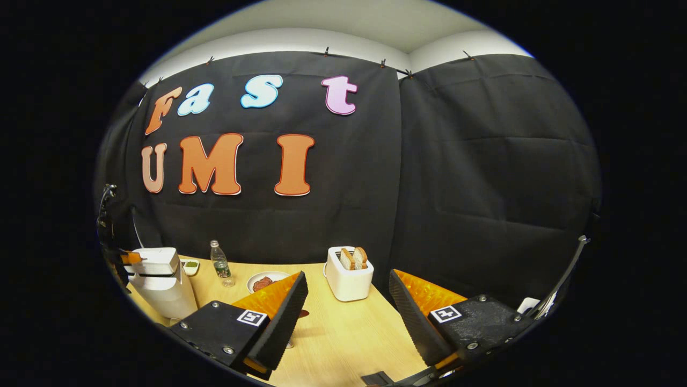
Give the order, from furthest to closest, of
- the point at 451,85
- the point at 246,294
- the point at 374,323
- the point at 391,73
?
the point at 391,73 > the point at 451,85 > the point at 246,294 > the point at 374,323

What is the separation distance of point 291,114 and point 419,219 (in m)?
0.86

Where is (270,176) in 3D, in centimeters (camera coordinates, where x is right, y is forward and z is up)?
(-33.8, 72.4, 11.0)

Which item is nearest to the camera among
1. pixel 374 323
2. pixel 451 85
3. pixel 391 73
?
pixel 374 323

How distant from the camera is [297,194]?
775mm

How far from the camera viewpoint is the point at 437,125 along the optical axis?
715mm

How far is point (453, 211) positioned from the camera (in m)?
0.65

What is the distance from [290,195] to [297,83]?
0.66m

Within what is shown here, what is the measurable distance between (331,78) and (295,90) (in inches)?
8.61

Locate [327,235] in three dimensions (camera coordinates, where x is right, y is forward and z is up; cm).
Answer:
(-9.3, 85.4, -21.8)

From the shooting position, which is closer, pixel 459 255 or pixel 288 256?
pixel 459 255

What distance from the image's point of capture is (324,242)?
33.72 inches

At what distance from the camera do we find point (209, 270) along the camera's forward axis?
21.86 inches

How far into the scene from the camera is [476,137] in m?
0.54

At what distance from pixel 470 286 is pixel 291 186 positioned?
984 millimetres

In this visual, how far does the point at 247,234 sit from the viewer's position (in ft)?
2.37

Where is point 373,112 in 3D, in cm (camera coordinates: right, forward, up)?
(15.5, 82.3, 52.2)

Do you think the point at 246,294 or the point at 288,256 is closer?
the point at 246,294

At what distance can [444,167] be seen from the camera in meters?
0.70

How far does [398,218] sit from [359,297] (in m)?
0.55

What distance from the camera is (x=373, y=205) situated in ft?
2.95

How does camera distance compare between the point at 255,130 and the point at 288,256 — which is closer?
the point at 255,130

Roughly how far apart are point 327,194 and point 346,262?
1.332 feet
